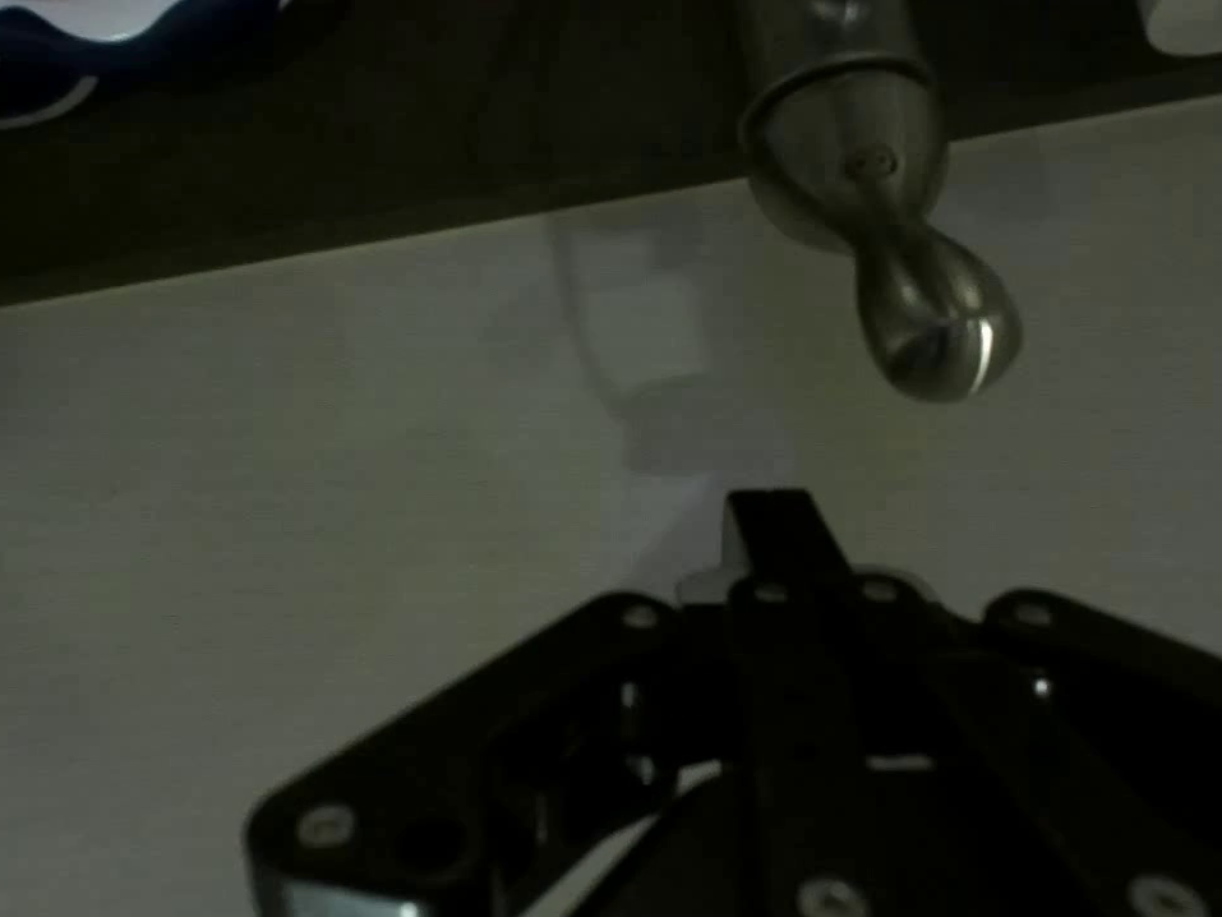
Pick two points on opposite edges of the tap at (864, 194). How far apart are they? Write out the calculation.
Actual size ≈ 4.1 cm
Endpoints: (776, 225), (945, 166)
Size in pixels = √((945 - 776)² + (225 - 166)²) = 179 px
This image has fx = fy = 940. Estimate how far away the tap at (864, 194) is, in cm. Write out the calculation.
Distance from the camera = focal length × actual size / size in pixels = 940 × 4.1 / 179 = 21.5 cm
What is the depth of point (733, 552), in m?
0.15
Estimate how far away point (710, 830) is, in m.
0.09
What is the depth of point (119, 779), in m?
0.37
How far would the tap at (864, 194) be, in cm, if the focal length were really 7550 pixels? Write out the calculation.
Distance from the camera = focal length × actual size / size in pixels = 7550 × 4.1 / 179 = 172.9 cm
